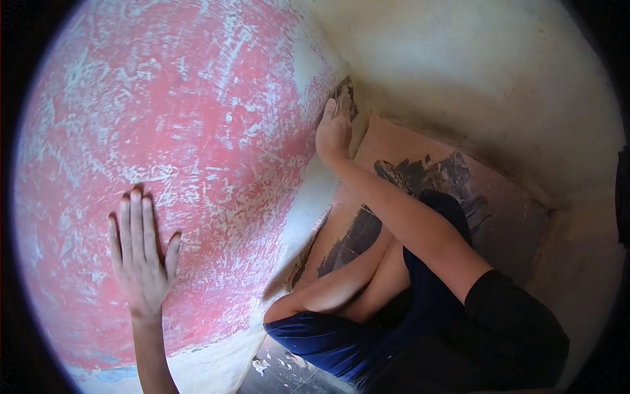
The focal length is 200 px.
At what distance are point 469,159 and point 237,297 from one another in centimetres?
73.7

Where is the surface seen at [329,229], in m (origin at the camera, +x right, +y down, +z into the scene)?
(0.018, 0.102, 0.639)

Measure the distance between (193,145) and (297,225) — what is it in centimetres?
35.7

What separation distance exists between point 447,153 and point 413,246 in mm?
352

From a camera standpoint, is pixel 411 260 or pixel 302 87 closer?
pixel 302 87

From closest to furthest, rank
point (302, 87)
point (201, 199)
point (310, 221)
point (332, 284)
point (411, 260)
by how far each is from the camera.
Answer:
point (201, 199), point (302, 87), point (411, 260), point (332, 284), point (310, 221)

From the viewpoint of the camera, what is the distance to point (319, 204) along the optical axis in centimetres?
57.2

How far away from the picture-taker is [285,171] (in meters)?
0.394

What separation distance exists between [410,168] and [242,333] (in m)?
0.754

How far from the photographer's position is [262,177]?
0.349 m

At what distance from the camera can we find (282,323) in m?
0.453

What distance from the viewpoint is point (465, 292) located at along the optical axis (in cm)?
20.4

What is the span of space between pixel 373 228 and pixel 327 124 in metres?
0.351

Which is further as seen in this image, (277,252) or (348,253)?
(348,253)

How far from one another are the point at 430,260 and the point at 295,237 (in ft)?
1.173

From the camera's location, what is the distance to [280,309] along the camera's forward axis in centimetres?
48.6

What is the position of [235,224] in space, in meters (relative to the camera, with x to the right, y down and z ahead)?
(-0.158, 0.049, 0.340)

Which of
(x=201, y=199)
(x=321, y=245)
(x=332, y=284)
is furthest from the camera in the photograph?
(x=321, y=245)

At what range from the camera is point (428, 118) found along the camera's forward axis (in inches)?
16.84

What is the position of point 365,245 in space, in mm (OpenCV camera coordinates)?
(128, 144, 594)

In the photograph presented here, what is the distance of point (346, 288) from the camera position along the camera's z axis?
19.36 inches

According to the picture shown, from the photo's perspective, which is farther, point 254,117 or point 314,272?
point 314,272

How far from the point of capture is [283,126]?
332 millimetres
